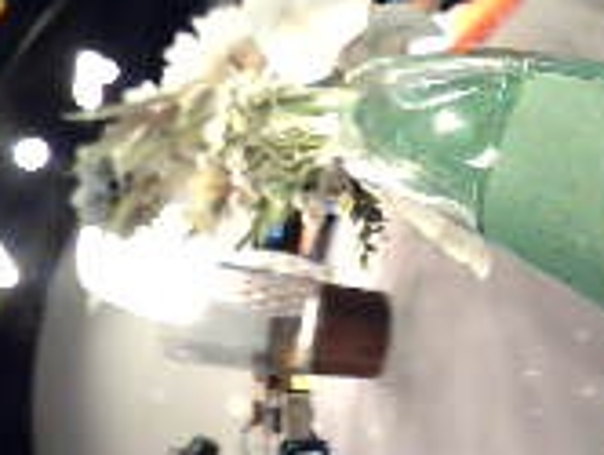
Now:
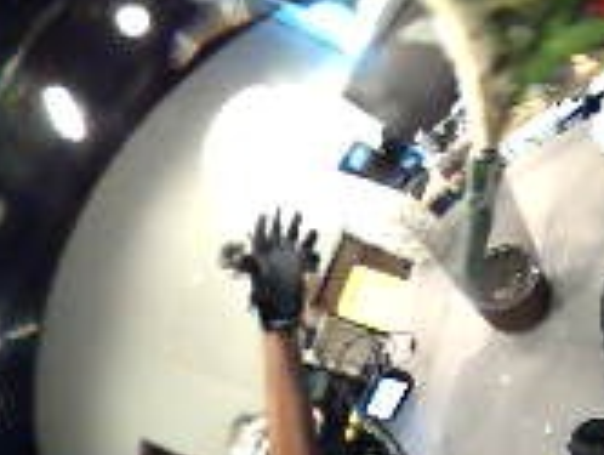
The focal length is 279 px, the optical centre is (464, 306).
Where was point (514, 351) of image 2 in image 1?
[377, 393]
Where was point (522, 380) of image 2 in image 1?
[388, 430]
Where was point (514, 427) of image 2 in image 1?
out of view
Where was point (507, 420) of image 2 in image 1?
out of view
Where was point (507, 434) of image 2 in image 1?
out of view
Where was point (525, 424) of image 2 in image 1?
out of view
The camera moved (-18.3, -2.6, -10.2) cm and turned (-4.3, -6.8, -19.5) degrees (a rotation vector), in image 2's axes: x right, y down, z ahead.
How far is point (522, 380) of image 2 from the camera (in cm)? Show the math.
Same point in image 1: (388, 430)
Lens distortion: too large to triangulate
Depth by eye ≈ 42.9 cm
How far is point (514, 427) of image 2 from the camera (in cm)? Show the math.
Same point in image 1: out of view, so can't triangulate
Depth by eye ≈ 40.3 cm
